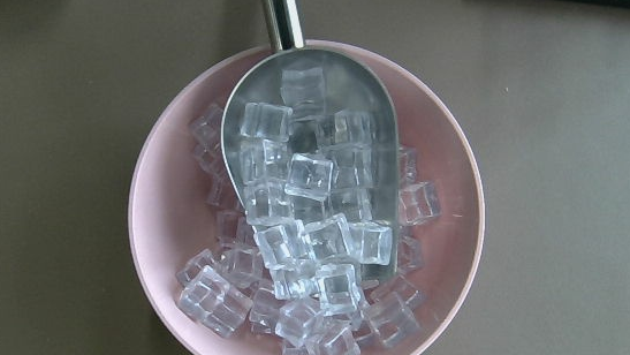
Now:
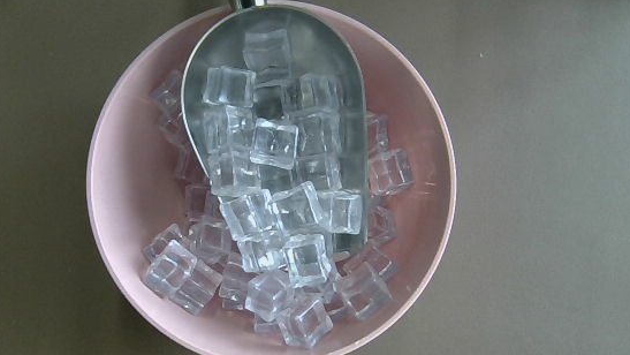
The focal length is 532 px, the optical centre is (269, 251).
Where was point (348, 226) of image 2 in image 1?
[378, 257]
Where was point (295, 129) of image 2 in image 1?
[329, 164]
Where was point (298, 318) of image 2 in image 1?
[328, 345]
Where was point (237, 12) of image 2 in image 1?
[278, 53]
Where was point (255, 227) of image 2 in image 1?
[288, 256]
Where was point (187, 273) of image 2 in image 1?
[219, 298]
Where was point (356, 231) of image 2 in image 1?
[386, 262]
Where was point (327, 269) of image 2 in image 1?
[357, 298]
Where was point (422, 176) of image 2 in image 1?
[449, 208]
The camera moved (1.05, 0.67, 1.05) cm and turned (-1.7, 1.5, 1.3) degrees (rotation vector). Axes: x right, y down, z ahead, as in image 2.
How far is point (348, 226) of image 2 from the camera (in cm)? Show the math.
In image 1: (378, 257)
Lens distortion: small
Corrected for the turn = (378, 257) rotated by (1.7, -1.5, -1.3) degrees = (364, 239)
Parallax in x = 364 − 348 = 16 px
Pixels from centre = 364 − 269 = 95 px
Depth = (focal length × move right − pixels from centre × move ahead) / parallax = (532 × 1.05 − 95 × 1.05) / 16 = (558.6 − 99.75) / 16 = 458.85 / 16 = 28.7 cm
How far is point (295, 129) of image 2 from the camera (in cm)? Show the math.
In image 1: (329, 164)
Lens distortion: small
Corrected for the turn = (329, 164) rotated by (1.7, -1.5, -1.3) degrees = (313, 147)
Parallax in x = 313 − 295 = 18 px
Pixels from centre = 313 − 269 = 44 px
Depth = (focal length × move right − pixels from centre × move ahead) / parallax = (532 × 1.05 − 44 × 1.05) / 18 = (558.6 − 46.2) / 18 = 512.4 / 18 = 28.5 cm
